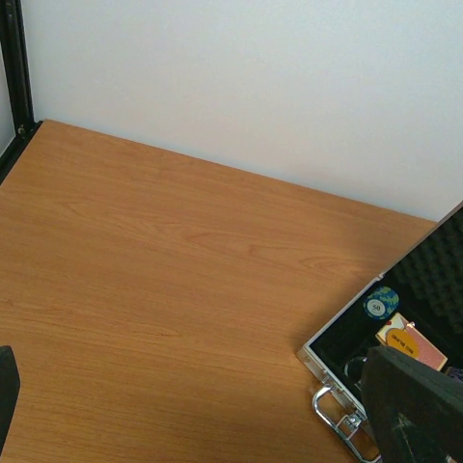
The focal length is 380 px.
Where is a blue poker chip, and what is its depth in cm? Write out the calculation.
Location: (382, 301)
Edge pixels: (369, 316), (394, 290)
Apparent size = √((394 - 369)² + (316 - 290)²) = 36 px
Real size ≈ 5.7 cm
Distance from the camera = focal length · real size / apparent size = 380 · 5.7 / 36 = 60.2 cm
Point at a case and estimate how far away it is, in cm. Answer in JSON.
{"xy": [445, 282], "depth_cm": 52.4}
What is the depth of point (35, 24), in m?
0.603
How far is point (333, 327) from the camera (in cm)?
53.8
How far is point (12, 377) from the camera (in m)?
0.094
